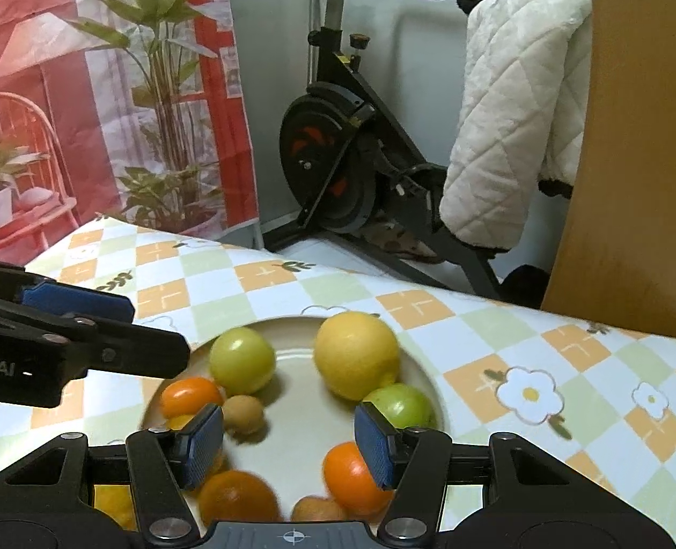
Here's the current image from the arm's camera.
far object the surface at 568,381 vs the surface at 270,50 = surface at 270,50
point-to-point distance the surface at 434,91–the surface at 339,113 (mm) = 337
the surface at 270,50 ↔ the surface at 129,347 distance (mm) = 1447
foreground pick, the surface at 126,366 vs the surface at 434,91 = surface at 126,366
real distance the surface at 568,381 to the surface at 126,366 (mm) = 311
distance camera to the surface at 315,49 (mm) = 1355
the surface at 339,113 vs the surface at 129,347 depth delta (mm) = 960
